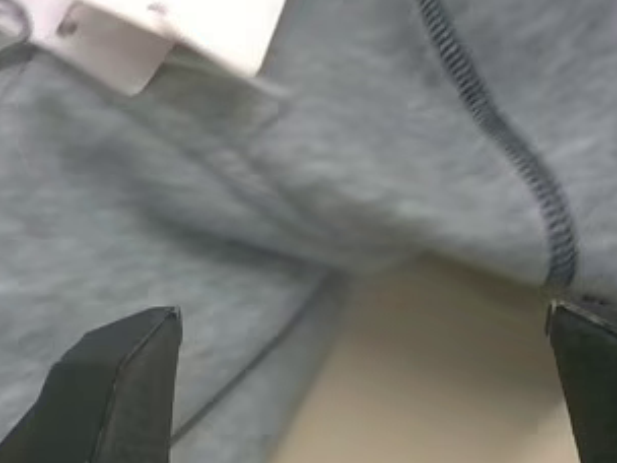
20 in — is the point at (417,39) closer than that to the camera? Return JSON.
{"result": true}
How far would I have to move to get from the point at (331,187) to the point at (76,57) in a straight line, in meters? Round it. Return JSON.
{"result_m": 0.05}
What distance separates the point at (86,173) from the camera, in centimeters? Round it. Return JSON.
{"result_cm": 15}
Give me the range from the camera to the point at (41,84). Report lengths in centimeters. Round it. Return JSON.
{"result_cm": 15}
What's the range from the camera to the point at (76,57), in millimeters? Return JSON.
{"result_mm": 149}
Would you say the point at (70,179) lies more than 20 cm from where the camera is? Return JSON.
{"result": false}
